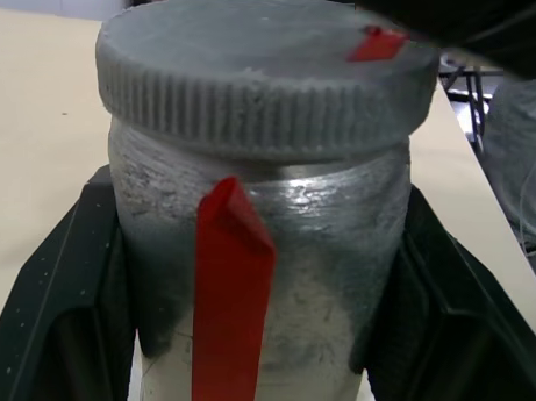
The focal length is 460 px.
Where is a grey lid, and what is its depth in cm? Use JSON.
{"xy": [209, 97], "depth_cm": 5.3}
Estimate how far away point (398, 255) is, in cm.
6.6
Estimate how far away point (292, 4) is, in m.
0.078
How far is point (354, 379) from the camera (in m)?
0.071
